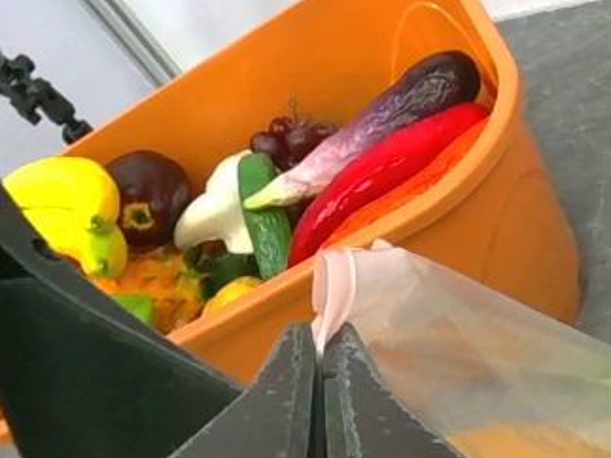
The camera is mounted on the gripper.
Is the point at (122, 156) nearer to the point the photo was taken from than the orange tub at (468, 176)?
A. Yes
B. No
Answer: B
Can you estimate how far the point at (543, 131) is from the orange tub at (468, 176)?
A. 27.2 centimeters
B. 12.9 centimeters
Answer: A
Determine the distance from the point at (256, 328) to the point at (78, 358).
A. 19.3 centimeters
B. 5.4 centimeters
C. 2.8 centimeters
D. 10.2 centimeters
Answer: A
